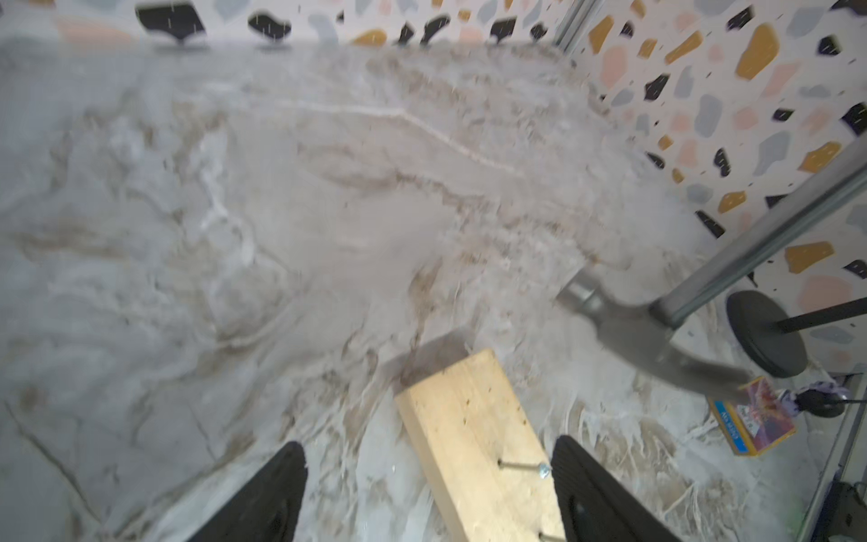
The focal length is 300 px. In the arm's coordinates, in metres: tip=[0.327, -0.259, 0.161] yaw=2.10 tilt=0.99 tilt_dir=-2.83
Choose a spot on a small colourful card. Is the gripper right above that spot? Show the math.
Small colourful card: pixel (751, 418)
Going straight down, the gripper lands at: (364, 454)
Gap right in the image ≈ 0.412 m
Gap up in the image ≈ 0.029 m
Image right, in the arm's axes = (cos(yaw), sin(yaw)) = (cos(2.10), sin(2.10)) = (-0.505, 0.863)
Image up, in the arm's axes = (-sin(yaw), cos(yaw)) = (-0.863, -0.505)
Move = gap right × image right + gap up × image up = 0.412 × (-0.505, 0.863) + 0.029 × (-0.863, -0.505) = (-0.233, 0.341) m
Goal = tip + move = (0.327, -0.259) + (-0.233, 0.341) = (0.094, 0.082) m
Distance to move = √((-0.233)² + 0.341²) = 0.413 m
Lined up (within 0.02 m)? 0.413 ≥ 0.02, so no
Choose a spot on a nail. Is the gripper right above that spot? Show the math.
Nail: pixel (520, 466)
Going straight down, the gripper lands at: (364, 454)
Gap right in the image ≈ 0.105 m
Gap up in the image ≈ -0.008 m
Image right, in the arm's axes = (cos(yaw), sin(yaw)) = (cos(2.10), sin(2.10)) = (-0.505, 0.863)
Image up, in the arm's axes = (-sin(yaw), cos(yaw)) = (-0.863, -0.505)
Move = gap right × image right + gap up × image up = 0.105 × (-0.505, 0.863) + (-0.008) × (-0.863, -0.505) = (-0.046, 0.095) m
Goal = tip + move = (0.327, -0.259) + (-0.046, 0.095) = (0.281, -0.164) m
Distance to move = √((-0.046)² + 0.095²) = 0.106 m
Lined up (within 0.02 m)? 0.106 ≥ 0.02, so no
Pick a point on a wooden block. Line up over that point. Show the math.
Wooden block: pixel (468, 422)
Going straight down, the gripper lands at: (364, 454)
Gap right in the image ≈ 0.068 m
Gap up in the image ≈ 0.018 m
Image right, in the arm's axes = (cos(yaw), sin(yaw)) = (cos(2.10), sin(2.10)) = (-0.505, 0.863)
Image up, in the arm's axes = (-sin(yaw), cos(yaw)) = (-0.863, -0.505)
Move = gap right × image right + gap up × image up = 0.068 × (-0.505, 0.863) + 0.018 × (-0.863, -0.505) = (-0.050, 0.050) m
Goal = tip + move = (0.327, -0.259) + (-0.050, 0.050) = (0.277, -0.209) m
Distance to move = √((-0.050)² + 0.050²) = 0.071 m
Already lined up (within 0.02 m)? 0.071 ≥ 0.02, so no
